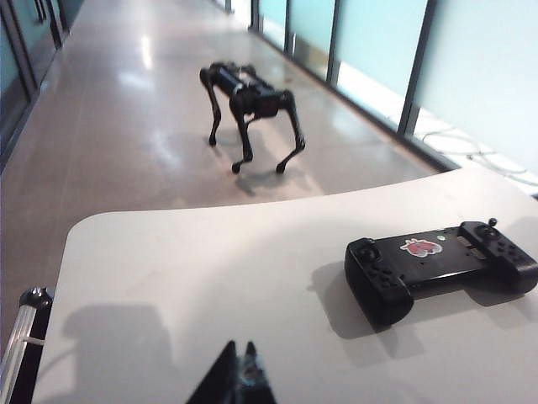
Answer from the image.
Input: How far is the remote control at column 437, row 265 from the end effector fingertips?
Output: 413 millimeters.
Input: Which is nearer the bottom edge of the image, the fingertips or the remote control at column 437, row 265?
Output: The fingertips.
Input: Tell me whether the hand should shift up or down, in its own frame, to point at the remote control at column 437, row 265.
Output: Down.
